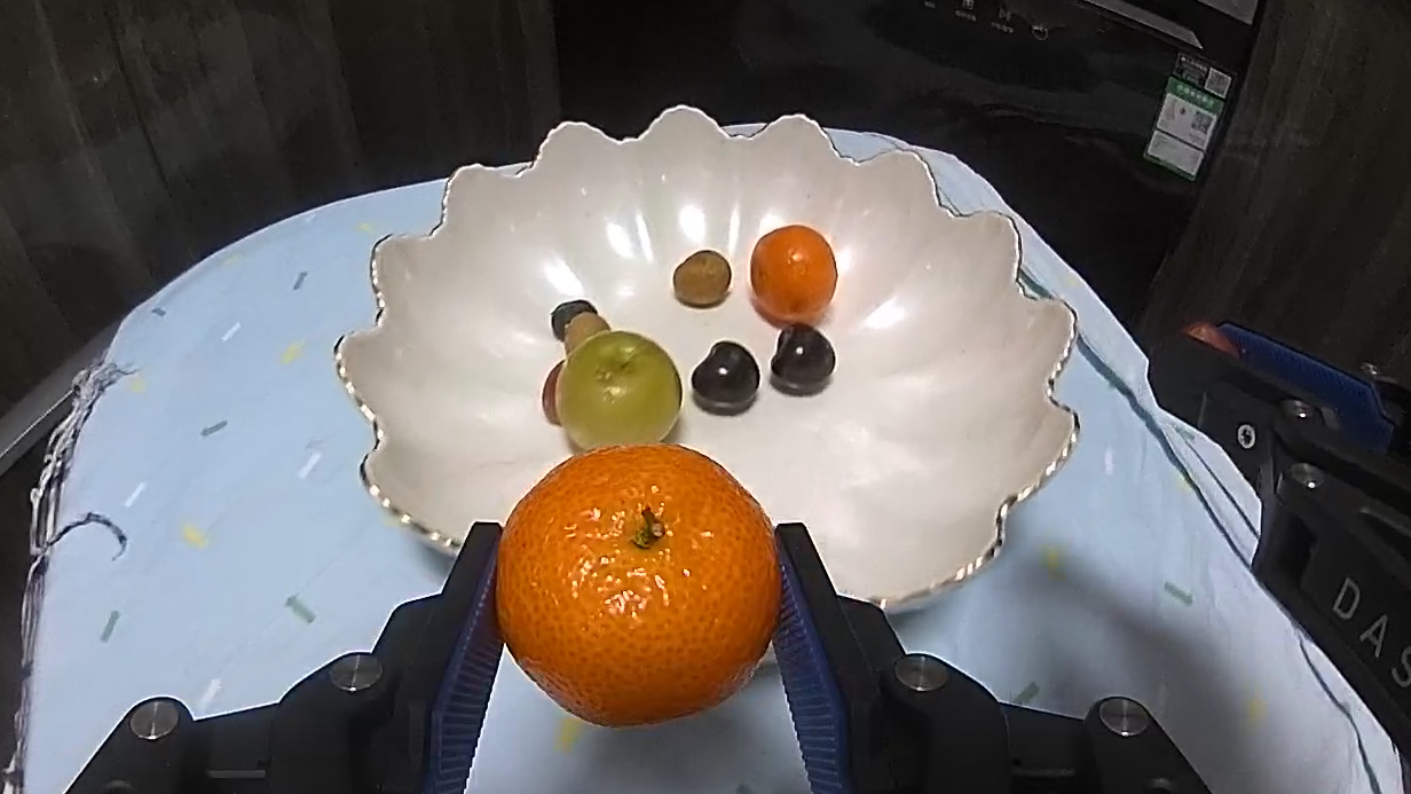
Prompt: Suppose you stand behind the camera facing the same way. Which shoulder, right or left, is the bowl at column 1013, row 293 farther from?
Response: left

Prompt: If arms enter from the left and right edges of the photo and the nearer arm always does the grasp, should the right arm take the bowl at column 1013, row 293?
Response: yes

